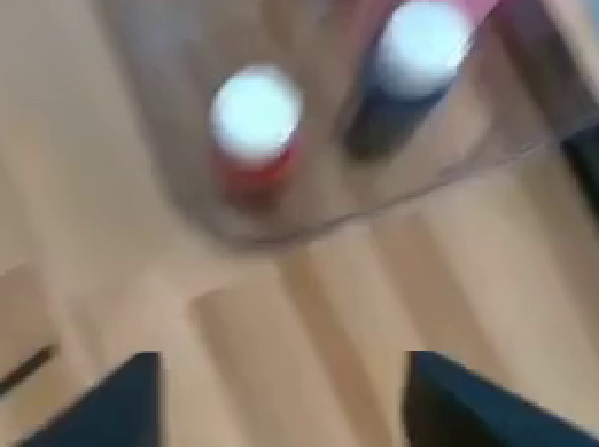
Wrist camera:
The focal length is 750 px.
The white cap at pixel (258, 102): how wide? 28 mm
Distance of the white cap at pixel (258, 102) from the lens? 237 mm
